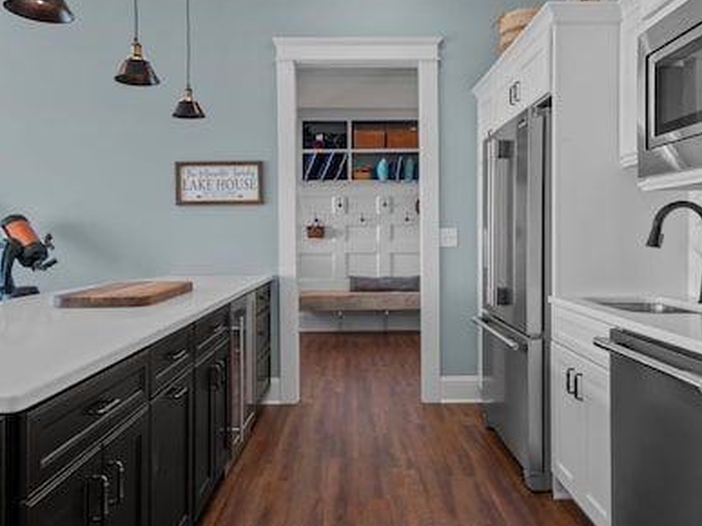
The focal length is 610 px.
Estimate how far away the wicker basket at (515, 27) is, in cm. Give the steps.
Edges: (538, 6), (498, 52)
Real size ≈ 32.8 cm
Size in the image = √((538 − 498)² + (52 − 6)²) = 61 px
Distance = focal length × real size / size in the image = 610 × 32.8 / 61 = 328.0 cm
